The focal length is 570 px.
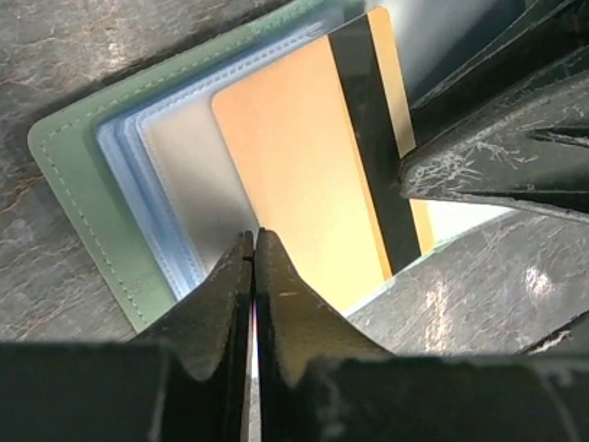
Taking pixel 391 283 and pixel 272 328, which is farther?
pixel 391 283

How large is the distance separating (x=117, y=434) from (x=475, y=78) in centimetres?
15.3

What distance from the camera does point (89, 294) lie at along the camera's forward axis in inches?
5.72

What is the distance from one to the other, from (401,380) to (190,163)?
0.11 m

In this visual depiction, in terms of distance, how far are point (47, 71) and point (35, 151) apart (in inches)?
0.70

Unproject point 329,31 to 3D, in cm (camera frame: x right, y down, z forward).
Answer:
(0.9, -4.9, 14.4)

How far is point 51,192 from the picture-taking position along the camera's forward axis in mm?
130

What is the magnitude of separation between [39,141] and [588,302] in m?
0.28

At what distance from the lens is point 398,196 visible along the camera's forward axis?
0.17 meters

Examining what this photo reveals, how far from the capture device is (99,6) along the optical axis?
0.12 metres

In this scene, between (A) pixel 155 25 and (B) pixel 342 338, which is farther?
(A) pixel 155 25

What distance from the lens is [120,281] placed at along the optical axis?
5.70 inches

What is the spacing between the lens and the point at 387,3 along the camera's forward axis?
15.6 cm

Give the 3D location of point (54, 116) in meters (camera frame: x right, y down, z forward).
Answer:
(-0.054, -0.023, 0.122)

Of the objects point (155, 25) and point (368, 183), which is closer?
point (155, 25)

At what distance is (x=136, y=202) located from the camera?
13.7cm

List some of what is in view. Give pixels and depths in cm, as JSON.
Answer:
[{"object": "tan card", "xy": [297, 167], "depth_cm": 15.2}]

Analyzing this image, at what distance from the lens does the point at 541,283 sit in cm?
26.7
